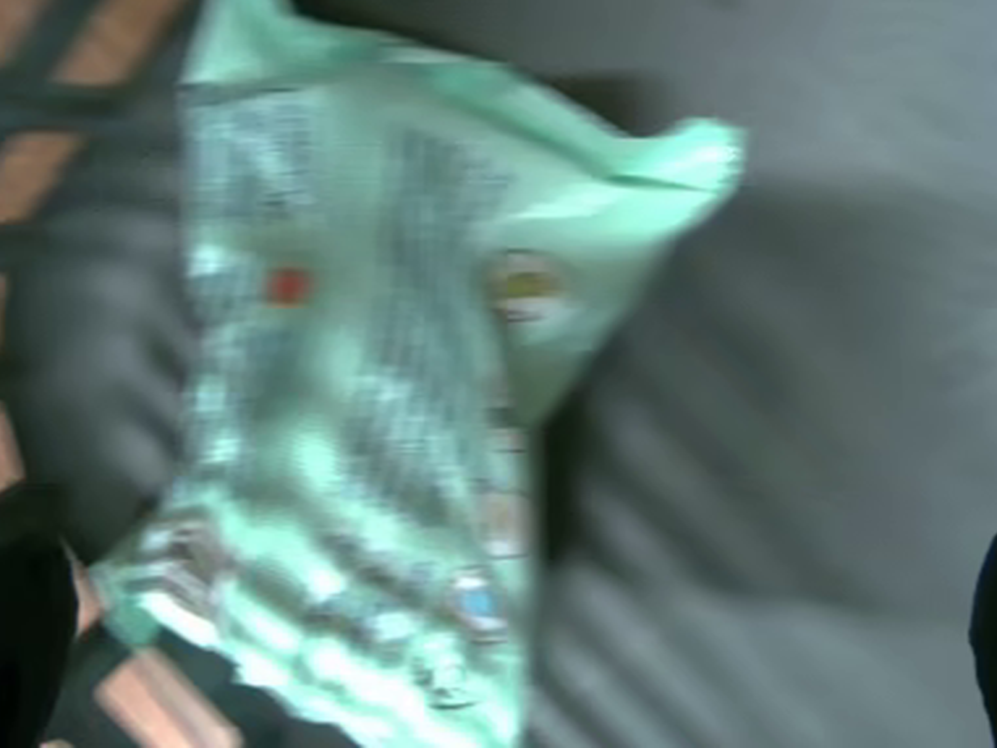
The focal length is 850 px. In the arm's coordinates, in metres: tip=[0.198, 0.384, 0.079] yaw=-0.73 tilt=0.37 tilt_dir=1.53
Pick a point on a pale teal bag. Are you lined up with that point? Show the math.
Pale teal bag: at (435, 226)
Where the gripper would land: (584, 420)
Offset right in the image ≈ -0.016 m
Offset up in the image ≈ 0.037 m
Image right, in the arm's axes = (cos(yaw), sin(yaw)) = (cos(-0.73), sin(-0.73)) = (0.745, -0.667)
Image up, in the arm's axes = (-sin(yaw), cos(yaw)) = (0.667, 0.745)
Move = offset right * image right + offset up * image up = -0.016 * (0.745, -0.667) + 0.037 * (0.667, 0.745) = (0.013, 0.038) m
New position = tip + move = (0.198, 0.384) + (0.013, 0.038) = (0.211, 0.422) m
Length of the move = sqrt(0.013^2 + 0.038^2) = 0.040 m
Lined up (within 0.02 m)? 0.040 >= 0.02, so no
